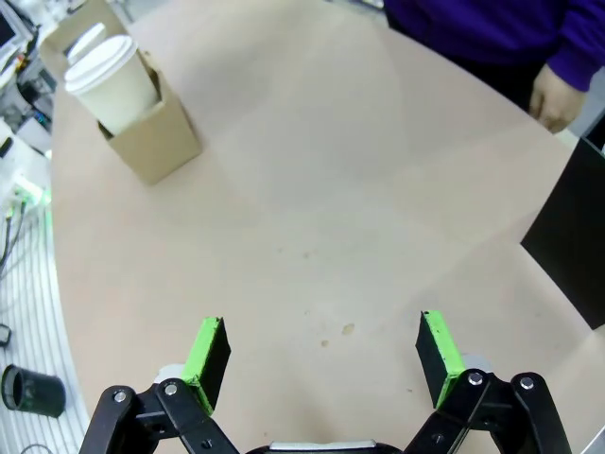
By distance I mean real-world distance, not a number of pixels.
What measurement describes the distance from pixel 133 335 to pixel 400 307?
0.262 meters

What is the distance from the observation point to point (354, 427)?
0.237 m

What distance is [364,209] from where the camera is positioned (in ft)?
1.054

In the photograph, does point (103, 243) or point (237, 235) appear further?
point (103, 243)

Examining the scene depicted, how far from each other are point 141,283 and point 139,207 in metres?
0.105

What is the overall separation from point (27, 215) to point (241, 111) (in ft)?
2.221

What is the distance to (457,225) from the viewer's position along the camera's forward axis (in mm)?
292

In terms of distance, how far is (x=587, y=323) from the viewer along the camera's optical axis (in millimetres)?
220

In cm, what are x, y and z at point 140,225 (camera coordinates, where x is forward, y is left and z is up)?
(38.2, 19.3, 1.2)

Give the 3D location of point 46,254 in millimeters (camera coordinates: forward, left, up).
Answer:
(609, 559, -42)

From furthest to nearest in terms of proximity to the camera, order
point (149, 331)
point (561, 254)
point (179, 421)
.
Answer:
point (149, 331) → point (561, 254) → point (179, 421)

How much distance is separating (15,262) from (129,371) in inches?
25.16

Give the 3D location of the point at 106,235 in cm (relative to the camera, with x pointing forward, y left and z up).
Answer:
(39.1, 24.9, 0.1)

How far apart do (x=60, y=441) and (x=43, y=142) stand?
2.196m

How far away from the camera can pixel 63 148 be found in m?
0.530

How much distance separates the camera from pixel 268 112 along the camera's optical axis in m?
0.415

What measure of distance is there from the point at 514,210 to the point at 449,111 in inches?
5.57

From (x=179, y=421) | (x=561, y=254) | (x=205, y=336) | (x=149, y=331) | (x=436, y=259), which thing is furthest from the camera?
(x=149, y=331)

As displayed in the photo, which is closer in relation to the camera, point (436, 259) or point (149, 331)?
point (436, 259)

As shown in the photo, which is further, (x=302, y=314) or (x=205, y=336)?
(x=302, y=314)

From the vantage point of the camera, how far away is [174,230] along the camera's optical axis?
0.365 metres

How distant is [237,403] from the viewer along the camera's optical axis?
266mm

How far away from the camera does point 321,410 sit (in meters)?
0.249
